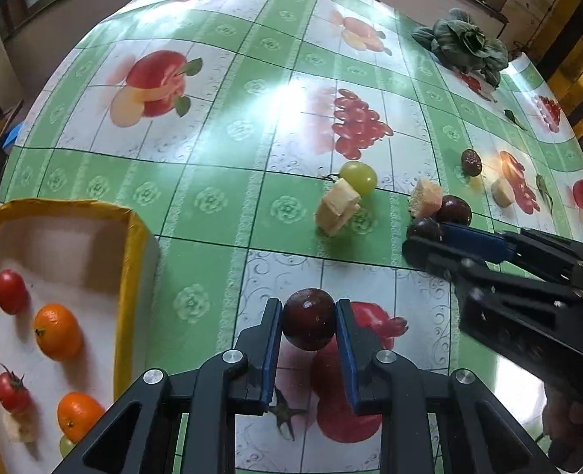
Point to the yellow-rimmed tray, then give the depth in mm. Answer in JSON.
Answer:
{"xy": [129, 265], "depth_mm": 109}

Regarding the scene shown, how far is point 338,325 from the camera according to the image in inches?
4.06

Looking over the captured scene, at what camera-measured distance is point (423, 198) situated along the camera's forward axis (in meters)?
0.162

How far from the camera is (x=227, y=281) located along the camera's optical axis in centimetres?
15.2

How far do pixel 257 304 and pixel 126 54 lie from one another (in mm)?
272

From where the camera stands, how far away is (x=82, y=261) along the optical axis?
0.140 m

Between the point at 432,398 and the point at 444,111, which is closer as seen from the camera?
the point at 432,398

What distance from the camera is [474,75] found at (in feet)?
1.036

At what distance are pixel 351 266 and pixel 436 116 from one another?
0.207 meters

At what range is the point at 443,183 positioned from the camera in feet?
0.647

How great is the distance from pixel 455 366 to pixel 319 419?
0.329ft

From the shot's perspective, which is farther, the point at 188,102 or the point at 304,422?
the point at 188,102

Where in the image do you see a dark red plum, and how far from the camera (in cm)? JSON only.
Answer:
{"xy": [309, 325], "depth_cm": 10.7}

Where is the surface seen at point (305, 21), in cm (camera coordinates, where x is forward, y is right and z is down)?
(25.1, 1.3, -27.3)

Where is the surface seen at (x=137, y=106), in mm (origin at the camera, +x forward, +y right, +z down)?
(180, -135, -114)

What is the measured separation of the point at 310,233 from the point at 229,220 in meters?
0.053

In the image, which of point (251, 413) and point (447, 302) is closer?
point (251, 413)

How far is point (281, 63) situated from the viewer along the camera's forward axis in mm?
231

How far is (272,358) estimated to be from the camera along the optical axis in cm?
8.4
